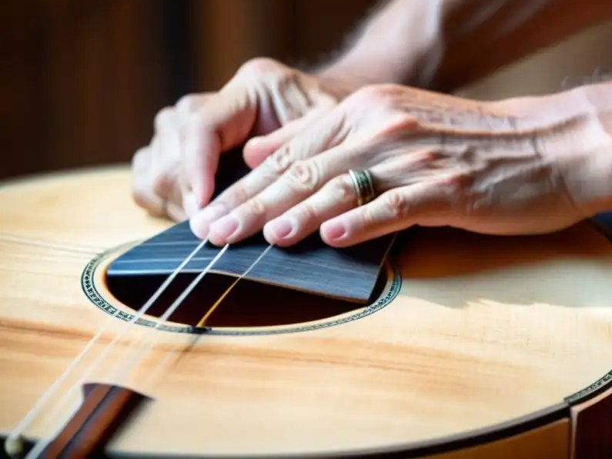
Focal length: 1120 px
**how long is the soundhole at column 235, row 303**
10.5 centimeters

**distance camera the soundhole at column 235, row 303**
44.4 centimeters

